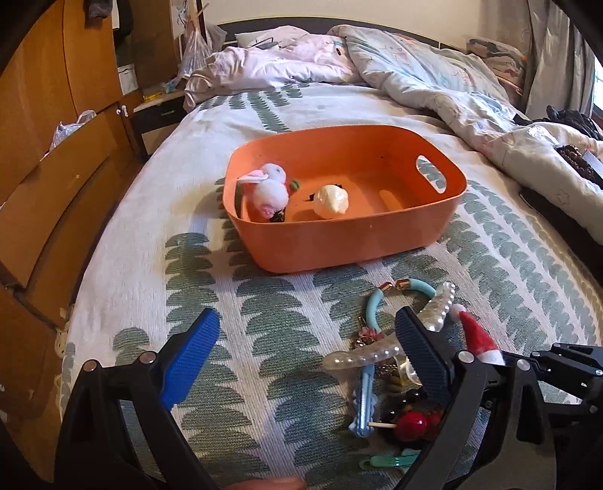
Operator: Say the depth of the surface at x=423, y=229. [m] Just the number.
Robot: 0.166
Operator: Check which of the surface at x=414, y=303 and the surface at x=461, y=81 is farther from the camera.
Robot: surface at x=461, y=81
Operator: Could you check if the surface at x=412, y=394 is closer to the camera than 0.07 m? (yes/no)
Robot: no
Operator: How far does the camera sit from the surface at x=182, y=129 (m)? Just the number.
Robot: 0.493
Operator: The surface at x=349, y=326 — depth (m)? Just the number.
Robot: 0.163
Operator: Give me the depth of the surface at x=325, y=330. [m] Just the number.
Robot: 0.160
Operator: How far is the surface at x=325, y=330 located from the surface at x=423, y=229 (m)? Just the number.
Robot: 0.108
